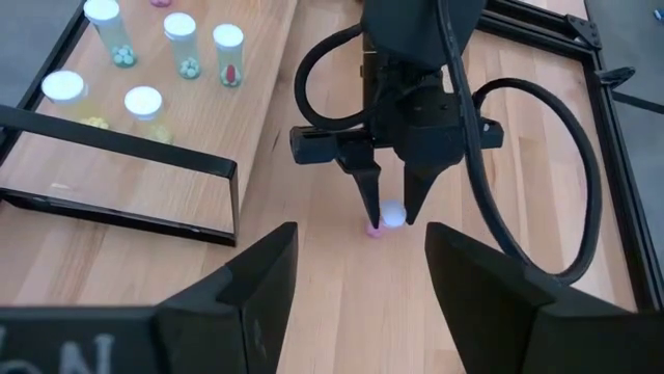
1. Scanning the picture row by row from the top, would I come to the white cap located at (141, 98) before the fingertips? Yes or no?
Yes.
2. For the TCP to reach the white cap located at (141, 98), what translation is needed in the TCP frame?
Approximately 16.0 cm left, 2.8 cm up and 17.3 cm forward.
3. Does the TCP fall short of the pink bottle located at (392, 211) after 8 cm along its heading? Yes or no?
yes
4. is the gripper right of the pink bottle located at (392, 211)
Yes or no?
no
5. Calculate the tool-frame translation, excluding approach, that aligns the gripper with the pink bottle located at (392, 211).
To center the pink bottle located at (392, 211) on the tool axis, the gripper moves 4.8 cm right and 8.3 cm down.
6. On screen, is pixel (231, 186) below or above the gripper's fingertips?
Pixel (231, 186) appears above the gripper's fingertips in the camera image.
